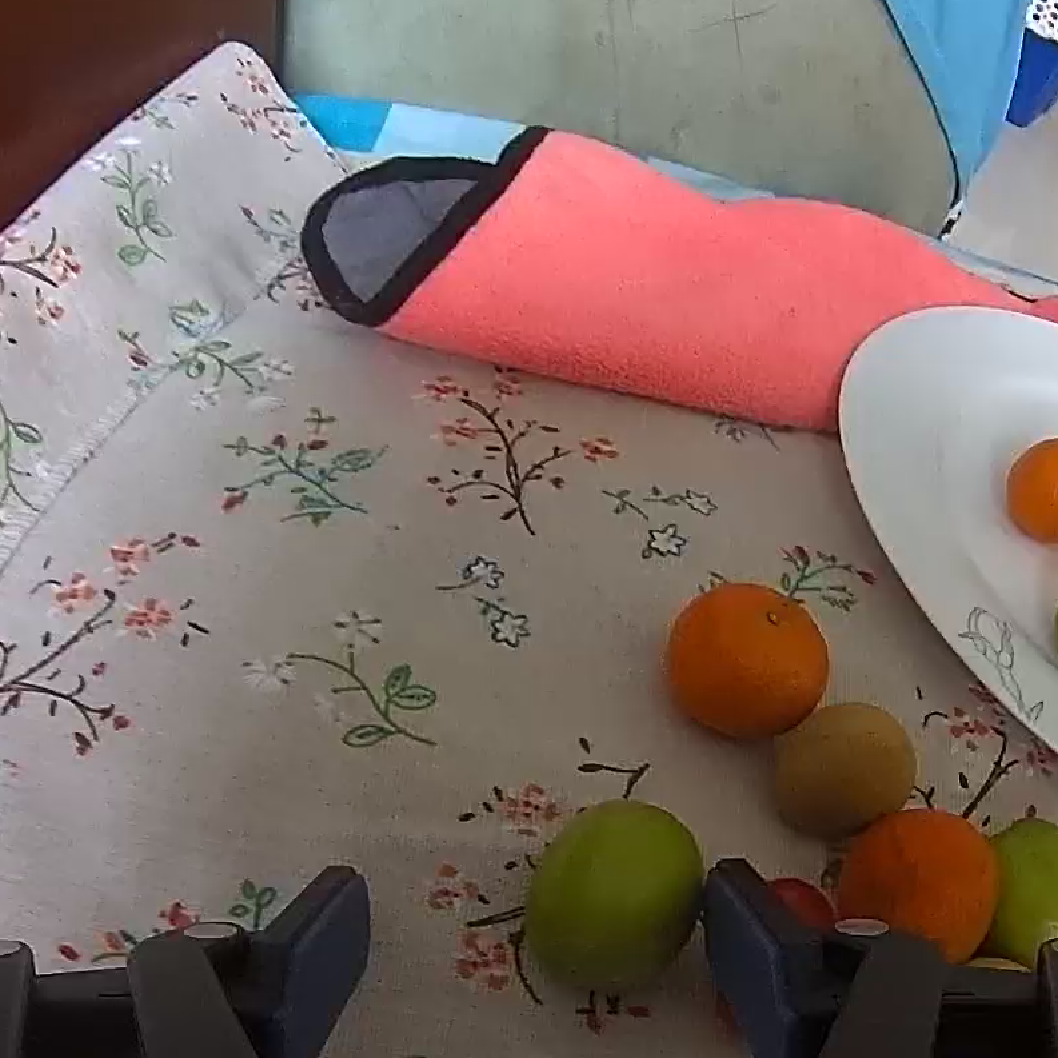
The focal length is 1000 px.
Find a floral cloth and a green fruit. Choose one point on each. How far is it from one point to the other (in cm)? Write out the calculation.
Floral cloth: at (222, 577), depth ≈ 21.6 cm
Green fruit: at (615, 895), depth ≈ 15.9 cm
Gap in the image plane ≈ 10.1 cm
Depth gap = 21.6 - 15.9 = 5.7 cm
Total distance = sqrt(gap in the image plane^2 + depth gap^2) = sqrt(10.1^2 + 5.7^2) = 11.6 cm
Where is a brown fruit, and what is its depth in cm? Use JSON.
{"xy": [843, 767], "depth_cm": 18.4}
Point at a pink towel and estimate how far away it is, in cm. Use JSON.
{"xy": [649, 286], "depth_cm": 26.8}
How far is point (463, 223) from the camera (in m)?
0.25
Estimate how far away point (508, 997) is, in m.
0.17
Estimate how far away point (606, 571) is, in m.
0.23
